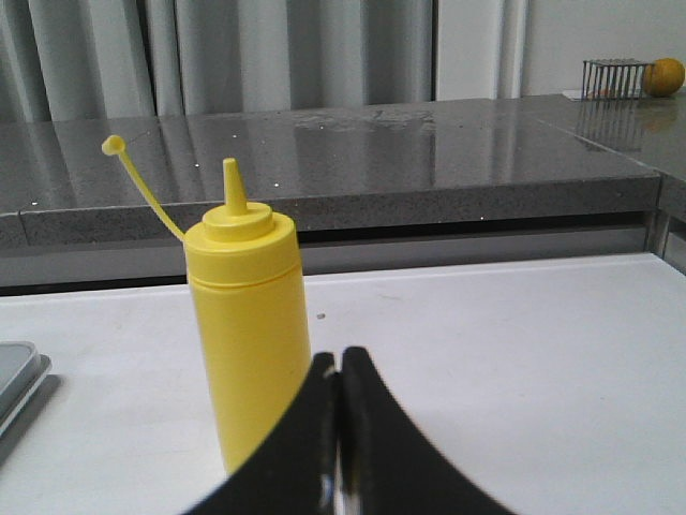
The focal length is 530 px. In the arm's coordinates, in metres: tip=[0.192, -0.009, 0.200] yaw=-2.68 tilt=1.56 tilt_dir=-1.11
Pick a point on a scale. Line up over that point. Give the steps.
Scale: at (20, 374)
Where the gripper would land: below the image
Offset right in the image ≈ -0.256 m
Offset up in the image ≈ 0.240 m
Image right, in the arm's axes = (cos(yaw), sin(yaw)) = (cos(-2.68), sin(-2.68)) = (-0.895, -0.445)
Image up, in the arm's axes = (-sin(yaw), cos(yaw)) = (0.445, -0.895)
Move = offset right × image right + offset up × image up = -0.256 × (-0.895, -0.445) + 0.240 × (0.445, -0.895) = (0.336, -0.101) m
New position = tip + move = (0.192, -0.009) + (0.336, -0.101) = (0.528, -0.110) m
Length of the move = √(0.336² + (-0.101)²) = 0.351 m
Already lined up (within 0.02 m)? 0.351 ≥ 0.02, so no
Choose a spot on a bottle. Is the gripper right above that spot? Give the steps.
Bottle: at (249, 333)
Where the gripper would land: below the image
Offset right in the image ≈ -0.058 m
Offset up in the image ≈ 0.149 m
Image right, in the arm's axes = (cos(yaw), sin(yaw)) = (cos(-2.68), sin(-2.68)) = (-0.895, -0.445)
Image up, in the arm's axes = (-sin(yaw), cos(yaw)) = (0.445, -0.895)
Move = offset right × image right + offset up × image up = -0.058 × (-0.895, -0.445) + 0.149 × (0.445, -0.895) = (0.118, -0.108) m
New position = tip + move = (0.192, -0.009) + (0.118, -0.108) = (0.310, -0.117) m
Length of the move = √(0.118² + (-0.108)²) = 0.160 m
Lined up (within 0.02 m)? 0.160 ≥ 0.02, so no
